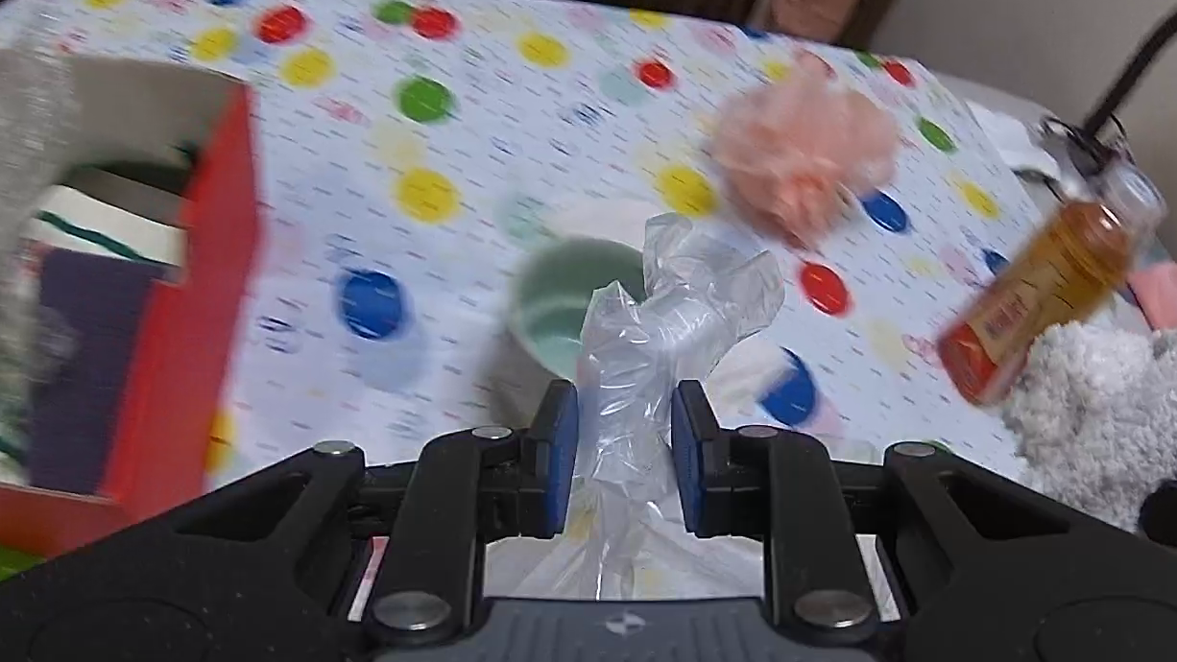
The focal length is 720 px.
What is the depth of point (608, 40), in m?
0.612
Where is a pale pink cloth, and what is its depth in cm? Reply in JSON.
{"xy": [803, 139], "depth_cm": 46.6}
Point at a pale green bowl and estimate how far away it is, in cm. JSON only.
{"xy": [552, 291], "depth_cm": 34.6}
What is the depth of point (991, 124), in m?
0.742
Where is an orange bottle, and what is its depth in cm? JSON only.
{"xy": [1080, 251], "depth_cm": 36.0}
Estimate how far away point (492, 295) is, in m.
0.393
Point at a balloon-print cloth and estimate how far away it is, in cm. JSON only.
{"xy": [424, 126], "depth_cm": 47.3}
